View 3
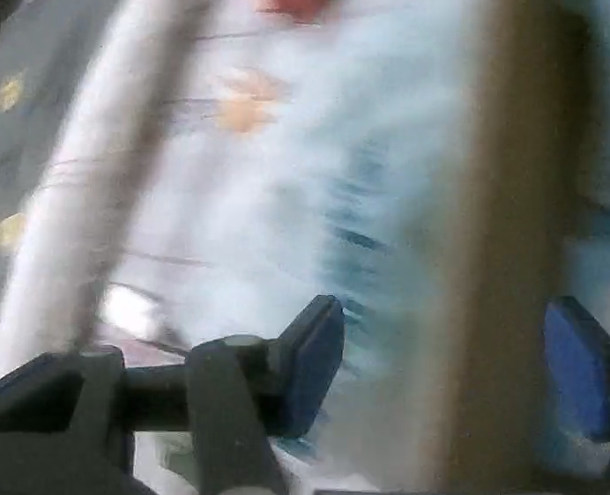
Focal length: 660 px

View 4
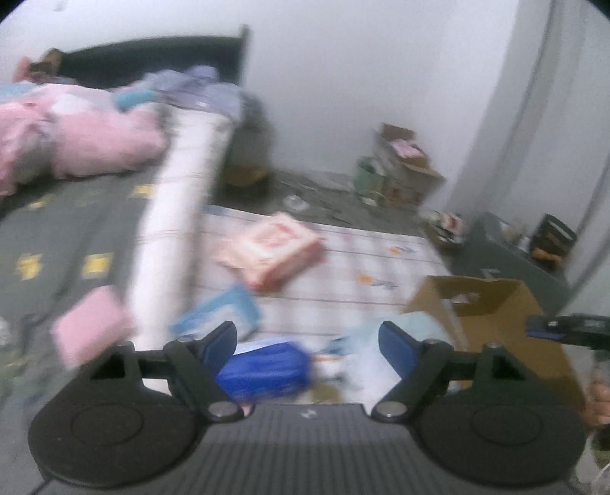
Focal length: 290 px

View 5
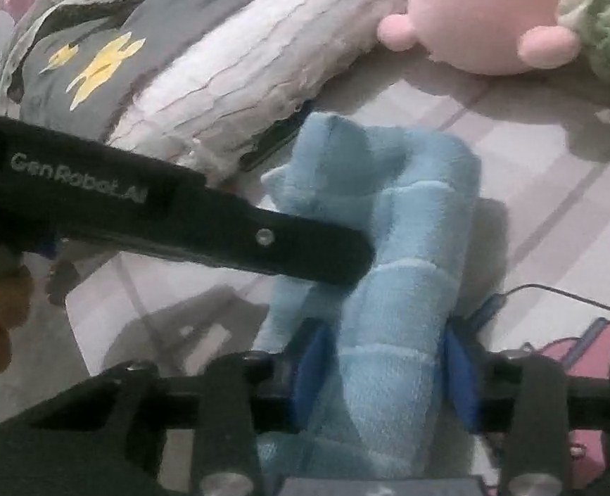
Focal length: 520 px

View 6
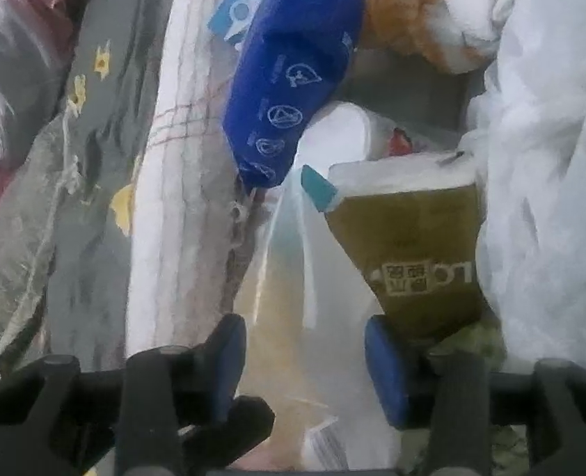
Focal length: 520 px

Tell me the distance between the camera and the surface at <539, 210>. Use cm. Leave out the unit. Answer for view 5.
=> 17.6
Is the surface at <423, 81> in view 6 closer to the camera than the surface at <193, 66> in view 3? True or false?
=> true
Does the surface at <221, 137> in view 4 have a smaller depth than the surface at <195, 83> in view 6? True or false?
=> false
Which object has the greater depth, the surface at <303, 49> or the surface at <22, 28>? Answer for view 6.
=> surface at <22, 28>
